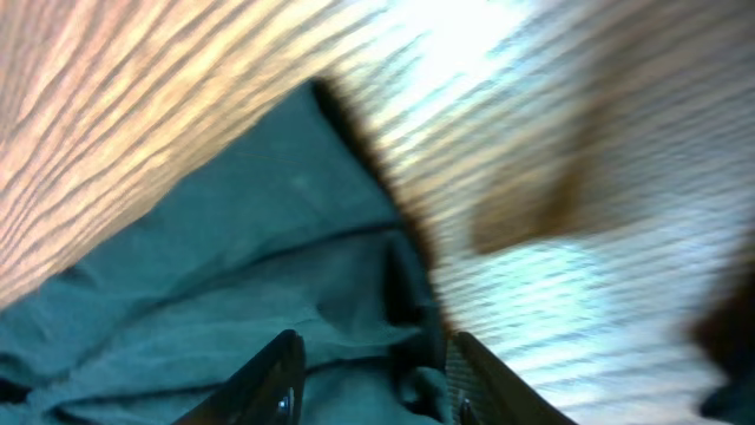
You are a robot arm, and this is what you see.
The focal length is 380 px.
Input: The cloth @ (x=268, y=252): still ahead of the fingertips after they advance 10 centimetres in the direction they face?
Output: No
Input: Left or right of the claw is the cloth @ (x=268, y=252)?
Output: left
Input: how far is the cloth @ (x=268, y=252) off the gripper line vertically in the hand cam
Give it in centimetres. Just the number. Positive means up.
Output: +0.2
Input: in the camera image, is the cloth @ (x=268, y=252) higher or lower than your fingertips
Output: Higher
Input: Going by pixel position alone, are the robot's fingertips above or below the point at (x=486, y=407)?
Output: Above
